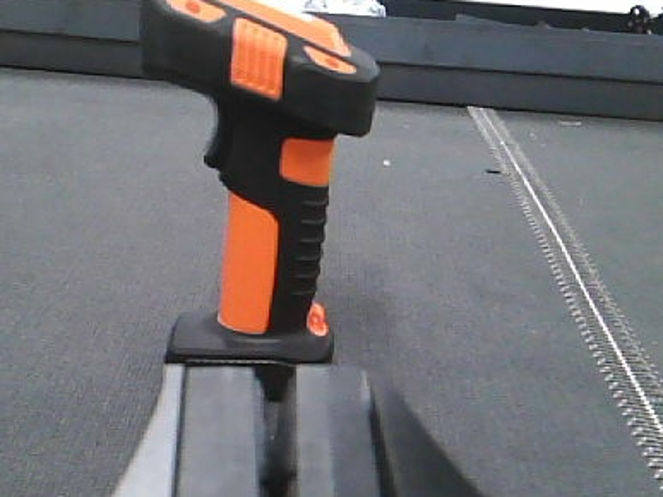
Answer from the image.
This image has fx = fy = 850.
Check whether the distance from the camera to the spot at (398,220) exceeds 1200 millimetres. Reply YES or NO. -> NO
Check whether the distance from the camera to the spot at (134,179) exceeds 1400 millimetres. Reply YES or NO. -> NO
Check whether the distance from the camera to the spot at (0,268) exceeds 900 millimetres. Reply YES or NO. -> NO
